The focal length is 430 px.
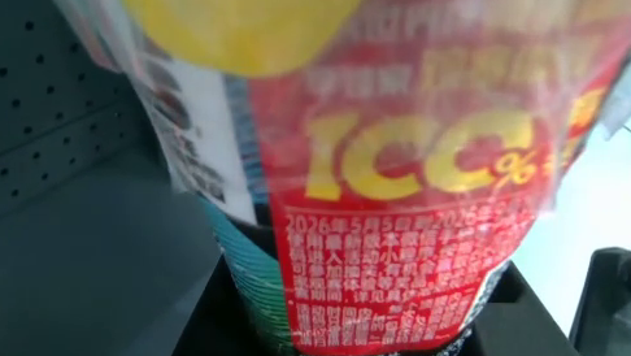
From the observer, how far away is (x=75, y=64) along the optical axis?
0.305 m

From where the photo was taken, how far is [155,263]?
300 mm

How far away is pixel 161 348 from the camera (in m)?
0.259

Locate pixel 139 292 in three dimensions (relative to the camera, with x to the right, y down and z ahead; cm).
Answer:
(-11.7, 7.7, 28.1)

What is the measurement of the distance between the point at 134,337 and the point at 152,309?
0.021m

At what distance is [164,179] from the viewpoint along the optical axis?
0.356 meters

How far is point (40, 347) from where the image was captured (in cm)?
24.2

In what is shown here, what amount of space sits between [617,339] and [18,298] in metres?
0.524

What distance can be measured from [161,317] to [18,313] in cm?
8.3

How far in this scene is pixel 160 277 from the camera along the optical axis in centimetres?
29.4

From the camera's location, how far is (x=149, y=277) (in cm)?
29.2

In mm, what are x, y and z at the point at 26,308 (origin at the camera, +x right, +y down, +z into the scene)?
(-177, 80, 256)

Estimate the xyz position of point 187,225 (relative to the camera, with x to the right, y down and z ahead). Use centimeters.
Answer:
(-10.0, 3.7, 33.2)

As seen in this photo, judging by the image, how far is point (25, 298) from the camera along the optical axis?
26.0 centimetres

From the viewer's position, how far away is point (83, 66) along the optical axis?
31.0cm
